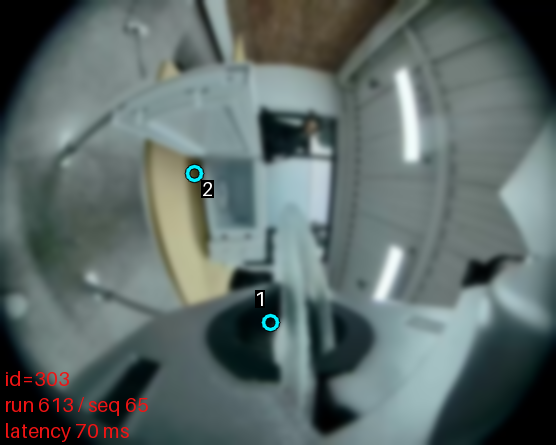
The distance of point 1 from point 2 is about 508 millimeters.
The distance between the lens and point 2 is 411 millimeters.
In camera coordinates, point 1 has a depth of 86 millimeters.
